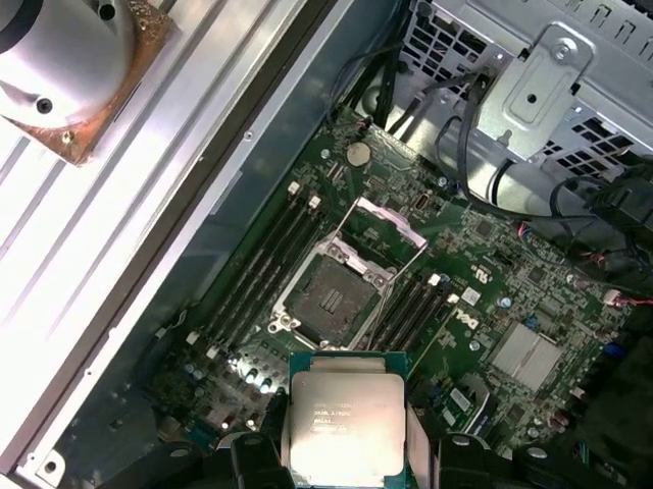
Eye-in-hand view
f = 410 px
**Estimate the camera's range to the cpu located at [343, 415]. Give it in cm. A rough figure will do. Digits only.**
15

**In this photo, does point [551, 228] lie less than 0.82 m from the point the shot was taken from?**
yes

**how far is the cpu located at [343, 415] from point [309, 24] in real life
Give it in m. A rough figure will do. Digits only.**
0.17

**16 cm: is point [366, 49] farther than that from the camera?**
yes

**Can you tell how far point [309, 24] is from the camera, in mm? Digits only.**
191

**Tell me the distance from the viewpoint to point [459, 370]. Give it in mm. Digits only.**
340

